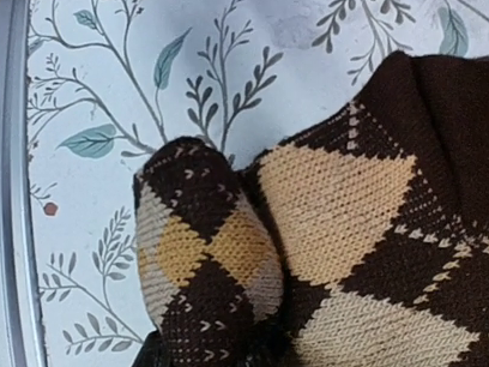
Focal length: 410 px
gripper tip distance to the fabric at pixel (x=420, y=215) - 60 mm
